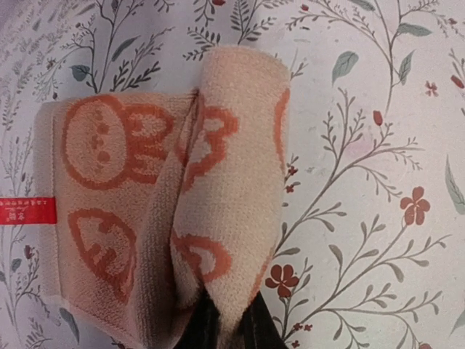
Question: Toward which side of the frame must the red tag be moved to get to the peach towel at pixel x=165, y=182? Say left or right.
Answer: right

Question: In which vertical direction, as seen in the image, should the gripper move to get closer to the peach towel at pixel x=165, y=182?
Answer: up

